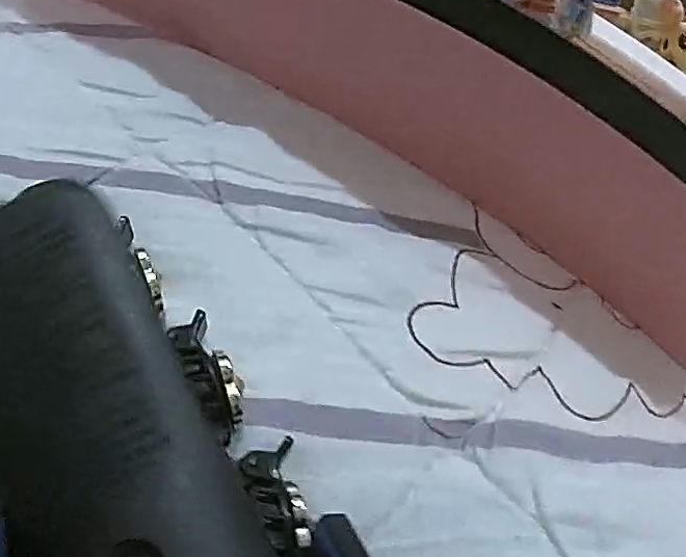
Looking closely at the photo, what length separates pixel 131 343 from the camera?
0.108m

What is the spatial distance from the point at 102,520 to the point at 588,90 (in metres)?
0.144

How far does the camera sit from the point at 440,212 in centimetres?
18.0

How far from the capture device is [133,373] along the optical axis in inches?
4.13

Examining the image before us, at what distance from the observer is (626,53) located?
0.190m

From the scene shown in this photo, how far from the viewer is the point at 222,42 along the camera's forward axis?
191mm

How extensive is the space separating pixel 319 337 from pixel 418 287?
1.25 inches

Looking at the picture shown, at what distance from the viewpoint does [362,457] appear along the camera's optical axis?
0.429 feet

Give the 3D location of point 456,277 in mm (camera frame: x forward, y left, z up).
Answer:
(167, -30, 1)

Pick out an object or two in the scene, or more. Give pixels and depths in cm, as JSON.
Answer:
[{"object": "pink box", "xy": [376, 73], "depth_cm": 17.5}, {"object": "quilted round table", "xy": [532, 488], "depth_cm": 13.7}]

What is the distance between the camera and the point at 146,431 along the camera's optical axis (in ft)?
0.328

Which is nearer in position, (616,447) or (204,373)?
(204,373)

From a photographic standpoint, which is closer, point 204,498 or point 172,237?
point 204,498

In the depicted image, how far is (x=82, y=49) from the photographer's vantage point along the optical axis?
18.5 centimetres

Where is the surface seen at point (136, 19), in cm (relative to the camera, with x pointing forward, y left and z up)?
(19.9, 6.4, 9.1)

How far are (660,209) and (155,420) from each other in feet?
0.445

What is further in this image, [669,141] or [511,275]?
[511,275]

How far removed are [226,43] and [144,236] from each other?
79mm
